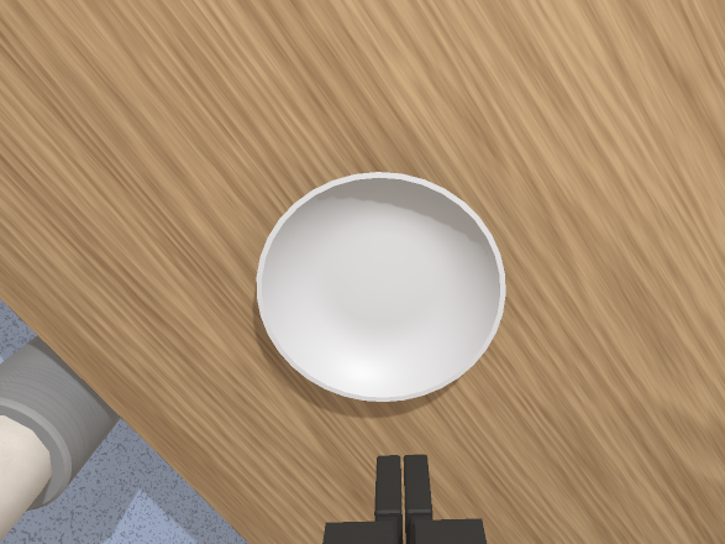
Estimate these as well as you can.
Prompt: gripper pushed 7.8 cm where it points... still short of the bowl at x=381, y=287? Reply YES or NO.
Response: YES

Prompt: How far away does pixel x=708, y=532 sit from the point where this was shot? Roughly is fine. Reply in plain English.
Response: Approximately 39 cm.

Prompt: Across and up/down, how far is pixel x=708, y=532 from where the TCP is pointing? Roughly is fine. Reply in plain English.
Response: 22 cm to the right and 20 cm down in the gripper frame.

